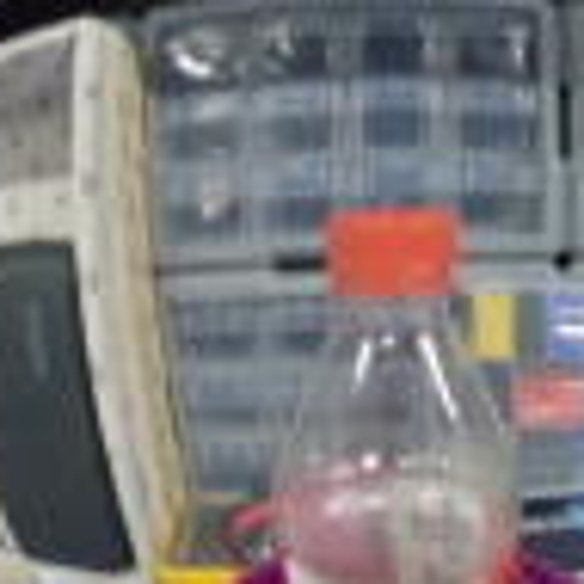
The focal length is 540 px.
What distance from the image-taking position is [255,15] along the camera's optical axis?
0.916 ft

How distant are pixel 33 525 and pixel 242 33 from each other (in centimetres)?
30.4

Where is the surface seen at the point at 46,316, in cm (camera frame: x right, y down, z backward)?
(-12.1, 0.9, -24.2)

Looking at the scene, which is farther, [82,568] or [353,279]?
[82,568]

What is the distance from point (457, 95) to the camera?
0.894 feet

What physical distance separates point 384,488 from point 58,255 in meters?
0.205

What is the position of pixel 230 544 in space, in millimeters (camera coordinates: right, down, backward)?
(-37, 129, -258)

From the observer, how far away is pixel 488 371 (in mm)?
254

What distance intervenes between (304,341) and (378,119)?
13.0cm

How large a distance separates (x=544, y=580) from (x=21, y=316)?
0.809 ft

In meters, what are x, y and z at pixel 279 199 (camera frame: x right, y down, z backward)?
(-0.008, -0.051, -0.296)

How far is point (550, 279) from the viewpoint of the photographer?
25.5 centimetres

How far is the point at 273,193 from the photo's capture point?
0.296 meters

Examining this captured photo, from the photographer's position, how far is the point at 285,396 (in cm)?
31.1

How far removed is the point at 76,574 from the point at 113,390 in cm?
13.0

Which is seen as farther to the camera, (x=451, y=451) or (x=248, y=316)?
(x=248, y=316)

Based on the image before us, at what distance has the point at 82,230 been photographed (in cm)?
22.7

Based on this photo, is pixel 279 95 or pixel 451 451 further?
pixel 279 95

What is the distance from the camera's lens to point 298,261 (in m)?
0.300

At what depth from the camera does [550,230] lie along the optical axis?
27.4 centimetres

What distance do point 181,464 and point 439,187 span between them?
0.227 meters
